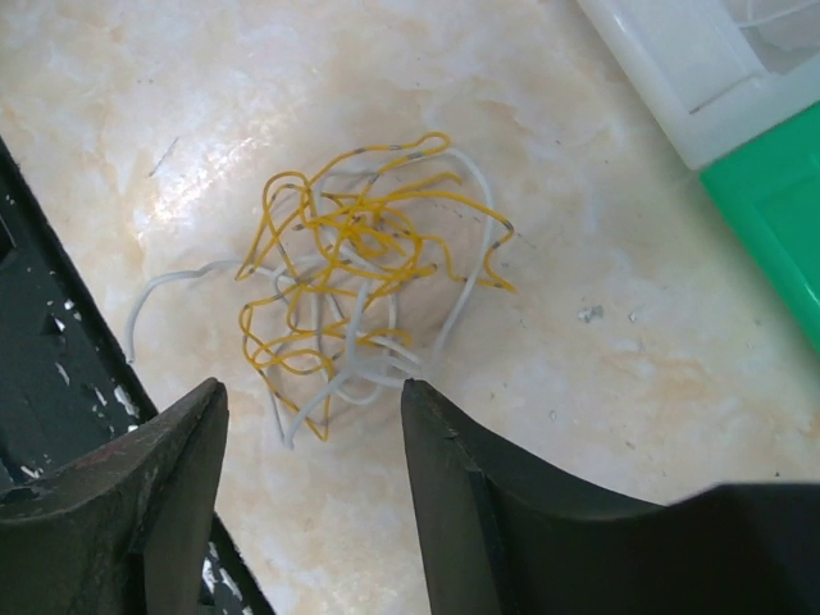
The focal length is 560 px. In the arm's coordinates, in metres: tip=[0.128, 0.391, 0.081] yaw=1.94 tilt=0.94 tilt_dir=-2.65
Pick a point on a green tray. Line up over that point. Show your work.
Green tray: at (788, 186)
Where the gripper would land: (348, 374)
Gap right in the image ≈ 0.130 m
Gap up in the image ≈ 0.056 m
Image right, in the arm's axes = (cos(yaw), sin(yaw)) = (cos(1.94), sin(1.94)) = (-0.361, 0.933)
Image up, in the arm's axes = (-sin(yaw), cos(yaw)) = (-0.933, -0.361)
Move = gap right · image right + gap up · image up = 0.130 · (-0.361, 0.933) + 0.056 · (-0.933, -0.361) = (-0.099, 0.101) m
Goal = tip + move = (0.128, 0.391) + (-0.099, 0.101) = (0.029, 0.492) m
Distance to move = √((-0.099)² + 0.101²) = 0.141 m
Lined up before the move (within 0.02 m)? 0.141 ≥ 0.02, so no
